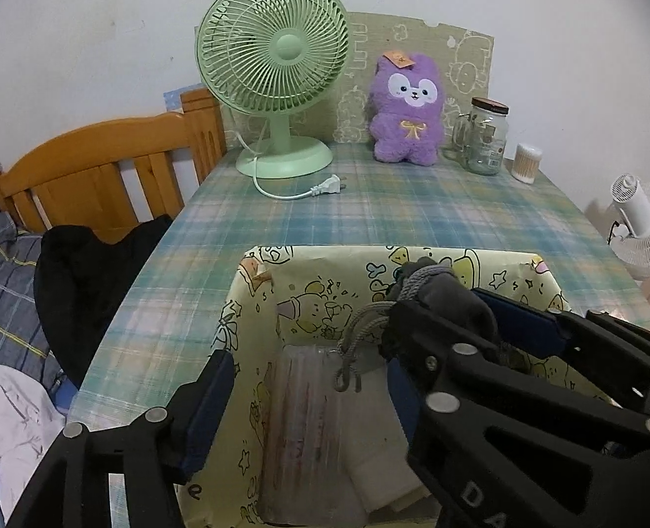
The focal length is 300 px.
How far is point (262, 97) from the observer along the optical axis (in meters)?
0.349

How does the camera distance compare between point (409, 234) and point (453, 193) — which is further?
point (453, 193)

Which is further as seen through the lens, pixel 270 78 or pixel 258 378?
pixel 270 78

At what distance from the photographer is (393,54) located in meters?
0.445

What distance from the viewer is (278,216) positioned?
1.237 feet

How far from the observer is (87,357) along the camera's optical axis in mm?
464

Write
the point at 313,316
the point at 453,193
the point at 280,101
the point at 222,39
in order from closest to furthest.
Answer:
the point at 313,316
the point at 222,39
the point at 280,101
the point at 453,193

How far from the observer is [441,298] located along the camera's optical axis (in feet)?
0.372

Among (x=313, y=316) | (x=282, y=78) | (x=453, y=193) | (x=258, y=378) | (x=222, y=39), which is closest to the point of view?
(x=258, y=378)

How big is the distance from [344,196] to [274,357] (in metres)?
0.279

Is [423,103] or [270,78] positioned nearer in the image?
[270,78]

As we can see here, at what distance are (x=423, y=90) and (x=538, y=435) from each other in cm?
54.3

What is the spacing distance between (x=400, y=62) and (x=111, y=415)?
0.629m

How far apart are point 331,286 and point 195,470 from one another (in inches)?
5.20

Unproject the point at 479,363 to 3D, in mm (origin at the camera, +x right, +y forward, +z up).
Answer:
(40, 68, -25)

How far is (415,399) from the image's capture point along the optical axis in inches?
2.71

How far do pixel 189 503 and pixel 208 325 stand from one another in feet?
0.627

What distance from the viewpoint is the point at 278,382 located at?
187mm

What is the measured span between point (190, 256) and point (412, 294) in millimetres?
274

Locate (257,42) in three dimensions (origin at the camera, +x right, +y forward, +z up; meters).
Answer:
(-0.077, 0.293, 0.273)

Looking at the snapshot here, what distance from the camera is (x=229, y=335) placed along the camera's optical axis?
128 mm

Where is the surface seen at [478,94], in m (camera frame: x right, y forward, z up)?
(0.322, 0.501, 0.353)

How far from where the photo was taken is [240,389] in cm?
12.8
